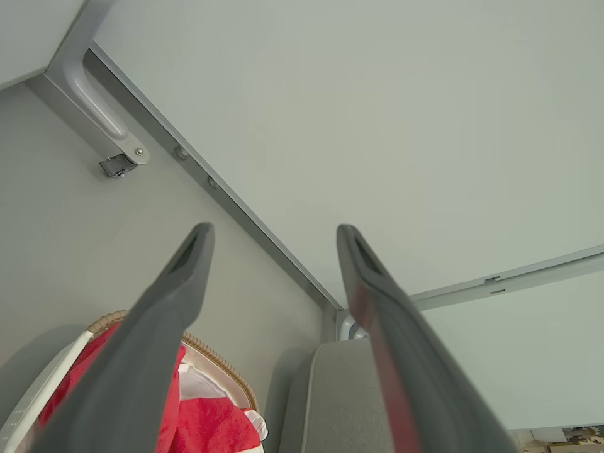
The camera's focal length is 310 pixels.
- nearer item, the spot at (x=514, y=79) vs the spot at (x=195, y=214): the spot at (x=514, y=79)
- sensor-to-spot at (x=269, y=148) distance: 62.0 centimetres
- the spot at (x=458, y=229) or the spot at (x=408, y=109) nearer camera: the spot at (x=408, y=109)
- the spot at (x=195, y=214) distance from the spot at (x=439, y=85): 53.4 centimetres
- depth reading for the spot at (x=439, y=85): 51.0 centimetres
